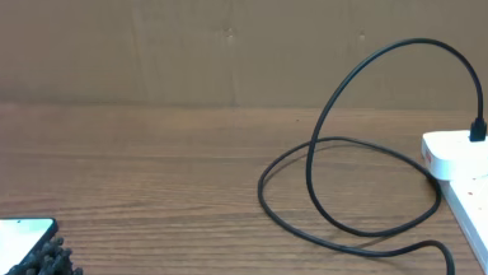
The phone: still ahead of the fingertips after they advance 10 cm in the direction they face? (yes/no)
yes
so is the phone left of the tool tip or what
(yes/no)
yes
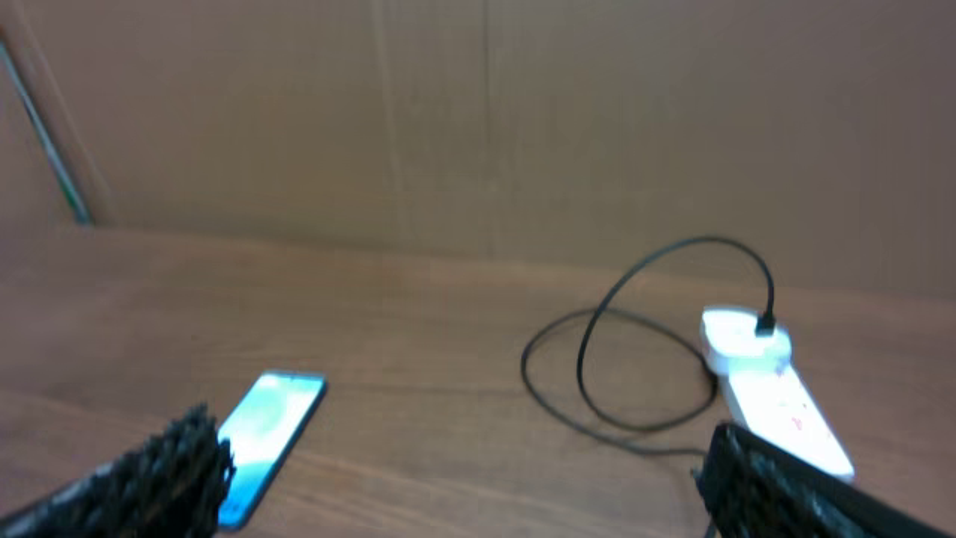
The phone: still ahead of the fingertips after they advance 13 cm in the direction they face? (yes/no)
yes
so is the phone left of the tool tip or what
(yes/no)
yes
